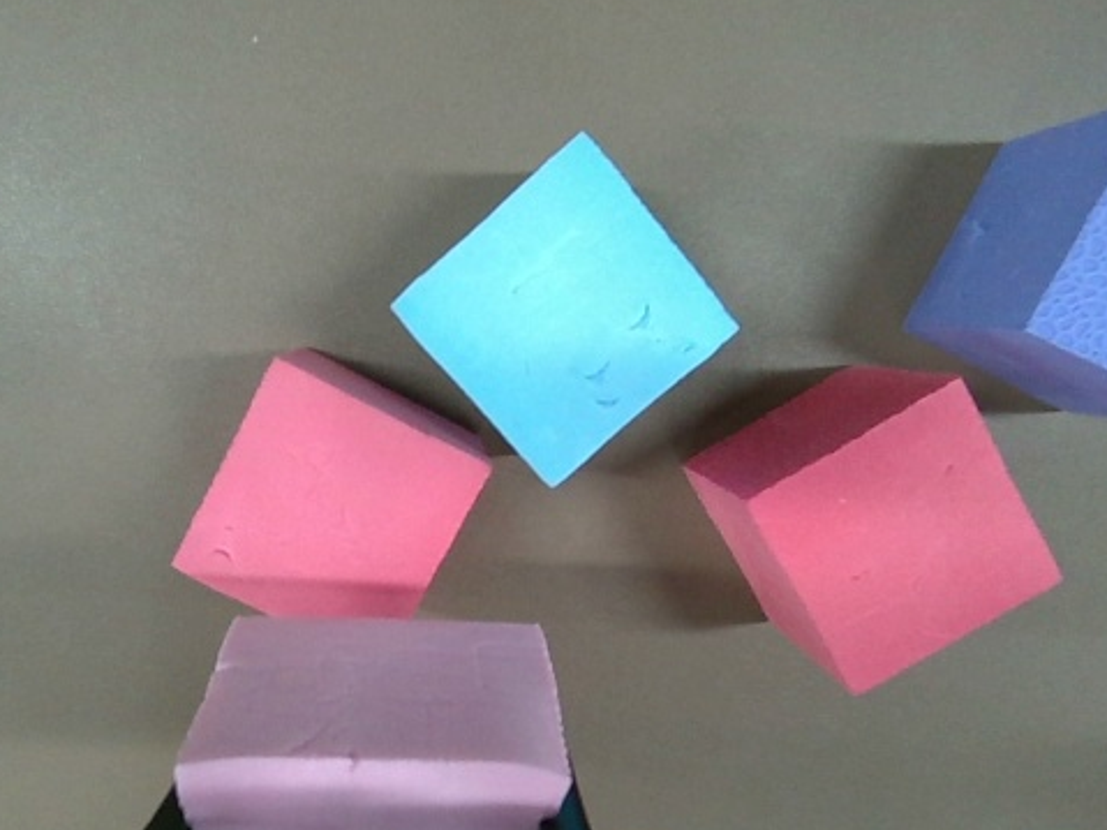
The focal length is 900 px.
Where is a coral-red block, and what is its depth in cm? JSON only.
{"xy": [329, 488], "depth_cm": 22.0}
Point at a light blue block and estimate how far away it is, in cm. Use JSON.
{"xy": [562, 306], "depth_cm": 21.3}
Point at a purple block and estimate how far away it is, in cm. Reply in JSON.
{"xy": [1066, 262], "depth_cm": 21.2}
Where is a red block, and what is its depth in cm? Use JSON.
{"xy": [874, 521], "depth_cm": 22.3}
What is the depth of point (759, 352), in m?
0.274
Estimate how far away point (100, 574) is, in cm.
28.6
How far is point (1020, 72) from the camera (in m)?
0.259
